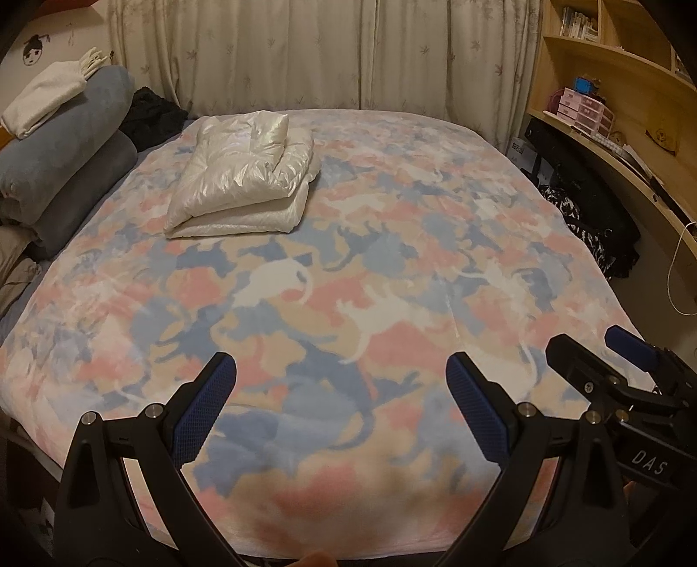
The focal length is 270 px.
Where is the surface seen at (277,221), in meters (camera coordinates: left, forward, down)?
(0.147, 0.558, -0.120)

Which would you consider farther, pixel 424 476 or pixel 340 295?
pixel 340 295

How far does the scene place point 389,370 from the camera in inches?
15.32

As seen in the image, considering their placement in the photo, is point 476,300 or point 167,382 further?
point 476,300

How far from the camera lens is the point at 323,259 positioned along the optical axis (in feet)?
1.759

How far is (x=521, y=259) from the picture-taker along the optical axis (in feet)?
2.006

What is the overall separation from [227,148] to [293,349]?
1.633ft

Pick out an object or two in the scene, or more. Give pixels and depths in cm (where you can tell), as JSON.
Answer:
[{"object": "round silver screw", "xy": [153, 410]}, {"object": "cat-patterned fleece blanket", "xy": [392, 305], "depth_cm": 47.1}]

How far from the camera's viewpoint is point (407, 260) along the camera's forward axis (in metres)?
0.553

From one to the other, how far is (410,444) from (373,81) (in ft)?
5.700

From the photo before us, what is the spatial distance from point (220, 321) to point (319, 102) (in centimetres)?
150.9

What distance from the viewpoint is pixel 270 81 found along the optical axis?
1285 mm

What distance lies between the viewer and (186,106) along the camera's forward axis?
1.309 m

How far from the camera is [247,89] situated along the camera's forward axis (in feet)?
4.282

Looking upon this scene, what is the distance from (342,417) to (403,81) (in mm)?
1734

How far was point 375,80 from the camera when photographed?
51.45 inches

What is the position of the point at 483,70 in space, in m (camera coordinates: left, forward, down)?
(-0.816, 1.075, -1.224)

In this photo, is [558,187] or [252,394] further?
[558,187]
